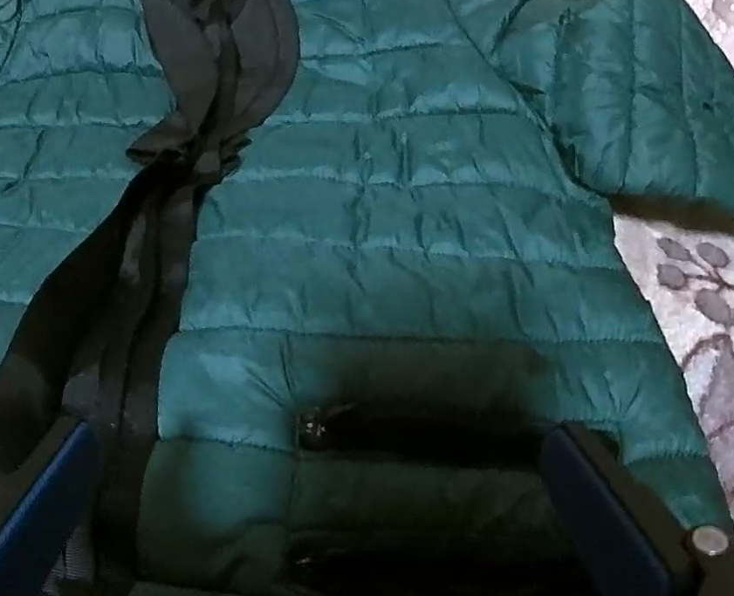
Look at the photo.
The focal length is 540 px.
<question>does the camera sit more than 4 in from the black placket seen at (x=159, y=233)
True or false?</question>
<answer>true</answer>
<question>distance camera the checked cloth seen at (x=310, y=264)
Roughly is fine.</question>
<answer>I don't see the checked cloth anywhere in the frame.</answer>
